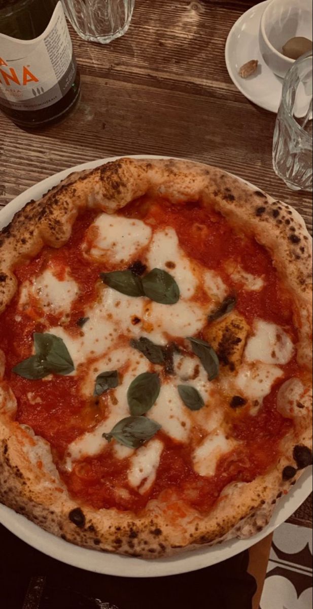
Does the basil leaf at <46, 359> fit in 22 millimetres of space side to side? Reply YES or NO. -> NO
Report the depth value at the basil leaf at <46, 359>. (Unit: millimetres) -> about 836 millimetres
